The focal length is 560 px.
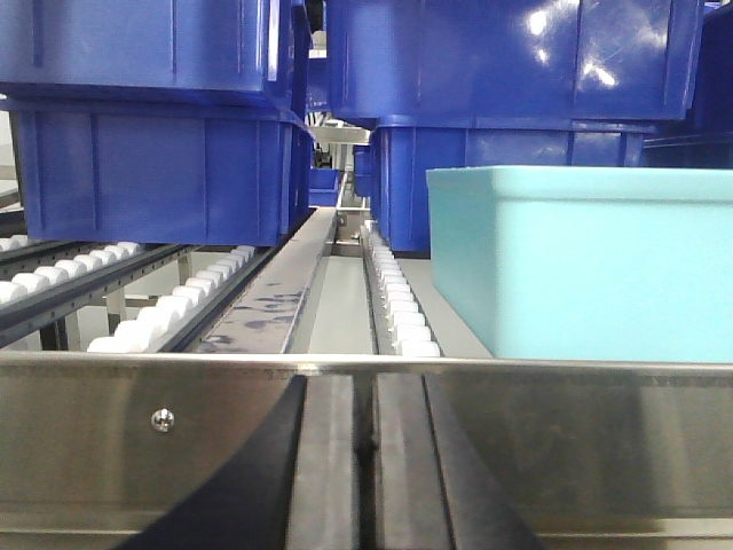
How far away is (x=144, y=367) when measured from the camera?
23.1 centimetres

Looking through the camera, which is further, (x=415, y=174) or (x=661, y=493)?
(x=415, y=174)

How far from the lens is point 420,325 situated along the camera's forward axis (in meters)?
0.368

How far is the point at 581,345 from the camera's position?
0.289 m

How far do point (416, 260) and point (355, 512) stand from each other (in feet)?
1.968

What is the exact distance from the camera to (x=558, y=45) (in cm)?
67.1

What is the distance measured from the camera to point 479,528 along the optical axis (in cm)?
7.1

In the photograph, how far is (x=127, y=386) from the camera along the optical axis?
0.231 meters

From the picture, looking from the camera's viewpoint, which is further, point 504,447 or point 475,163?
point 475,163

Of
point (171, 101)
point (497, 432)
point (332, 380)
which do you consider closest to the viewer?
point (332, 380)

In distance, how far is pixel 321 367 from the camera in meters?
0.244

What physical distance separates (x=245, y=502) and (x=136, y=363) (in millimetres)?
174

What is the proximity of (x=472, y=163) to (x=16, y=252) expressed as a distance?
0.530 meters

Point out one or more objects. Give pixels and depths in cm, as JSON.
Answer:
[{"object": "light blue bin", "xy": [584, 258], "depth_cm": 28.3}, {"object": "shelf", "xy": [258, 300], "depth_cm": 40.3}, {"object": "rail", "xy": [550, 435], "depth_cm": 24.2}]

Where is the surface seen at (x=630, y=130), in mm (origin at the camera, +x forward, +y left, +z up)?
(674, -328, 142)

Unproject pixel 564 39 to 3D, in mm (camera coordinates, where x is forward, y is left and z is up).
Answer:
(670, -248, 247)

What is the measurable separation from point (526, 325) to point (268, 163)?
18.49 inches

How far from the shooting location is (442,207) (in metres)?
0.470
